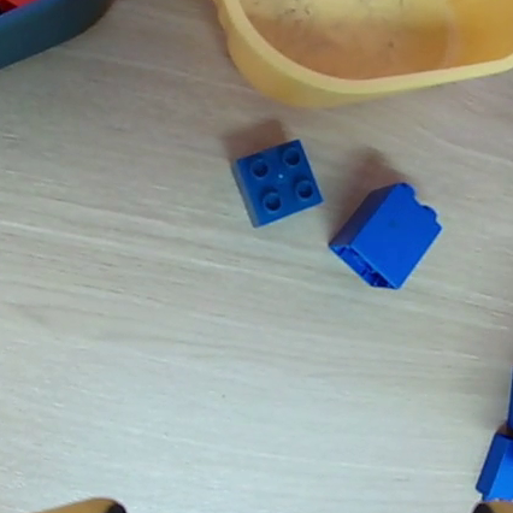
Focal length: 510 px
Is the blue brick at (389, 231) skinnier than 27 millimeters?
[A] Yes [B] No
B
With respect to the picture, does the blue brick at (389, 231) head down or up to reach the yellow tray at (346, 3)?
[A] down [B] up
B
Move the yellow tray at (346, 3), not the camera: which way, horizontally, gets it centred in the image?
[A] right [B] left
B
